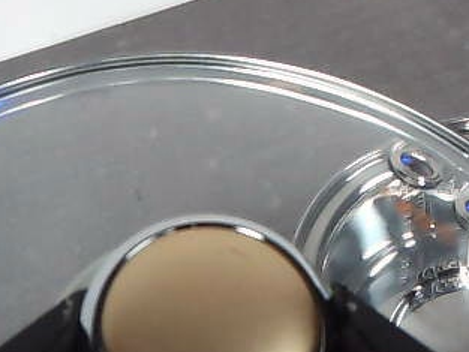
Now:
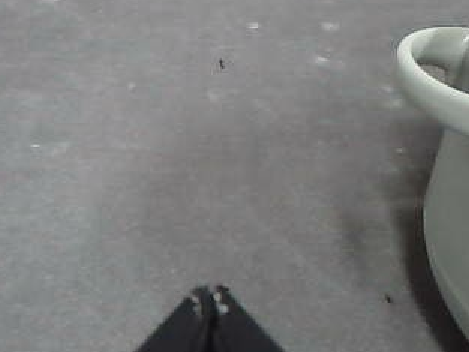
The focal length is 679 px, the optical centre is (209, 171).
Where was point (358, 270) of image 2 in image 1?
out of view
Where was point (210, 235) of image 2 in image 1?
out of view
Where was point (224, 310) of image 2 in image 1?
on the gripper
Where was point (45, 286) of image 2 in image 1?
out of view
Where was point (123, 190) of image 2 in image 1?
out of view
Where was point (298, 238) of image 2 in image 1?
out of view
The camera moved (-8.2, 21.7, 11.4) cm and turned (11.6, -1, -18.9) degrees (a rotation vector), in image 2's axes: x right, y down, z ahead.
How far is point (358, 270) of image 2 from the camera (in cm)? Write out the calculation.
Same point in image 1: out of view, so can't triangulate
Estimated depth ≈ 31.8 cm
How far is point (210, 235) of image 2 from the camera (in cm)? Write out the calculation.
Same point in image 1: out of view, so can't triangulate
Estimated depth ≈ 33.7 cm
